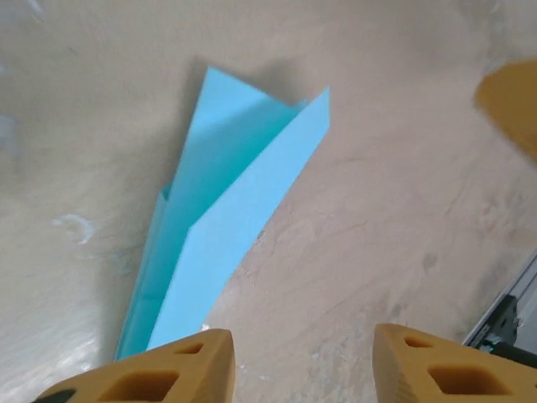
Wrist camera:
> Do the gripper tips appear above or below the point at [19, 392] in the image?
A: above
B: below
A: above
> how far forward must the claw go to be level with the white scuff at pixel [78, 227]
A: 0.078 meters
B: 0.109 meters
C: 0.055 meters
C: 0.055 meters
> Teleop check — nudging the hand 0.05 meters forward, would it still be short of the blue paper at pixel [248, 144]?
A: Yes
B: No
A: Yes
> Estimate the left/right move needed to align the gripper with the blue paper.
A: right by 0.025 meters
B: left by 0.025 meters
B: left by 0.025 meters
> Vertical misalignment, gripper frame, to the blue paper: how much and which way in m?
Up by 0.015 meters
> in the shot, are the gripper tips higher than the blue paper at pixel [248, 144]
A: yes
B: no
B: no
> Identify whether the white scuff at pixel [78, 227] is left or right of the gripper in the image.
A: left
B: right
A: left
